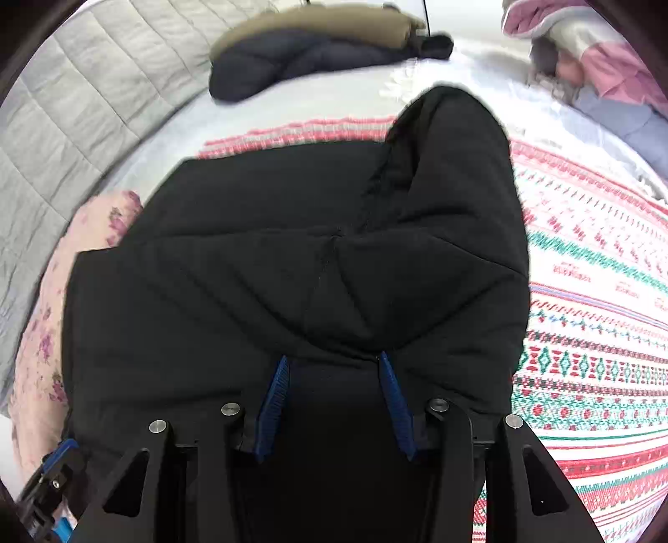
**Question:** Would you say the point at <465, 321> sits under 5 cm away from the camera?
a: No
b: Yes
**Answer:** a

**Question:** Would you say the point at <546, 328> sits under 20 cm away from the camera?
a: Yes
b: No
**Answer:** a

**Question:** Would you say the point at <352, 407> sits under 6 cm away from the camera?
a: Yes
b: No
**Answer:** b

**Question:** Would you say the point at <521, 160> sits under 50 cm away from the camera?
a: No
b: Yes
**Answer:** b

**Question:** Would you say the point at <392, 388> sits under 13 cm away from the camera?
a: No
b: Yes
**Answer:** b

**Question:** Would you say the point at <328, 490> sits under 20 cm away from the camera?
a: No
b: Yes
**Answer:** b

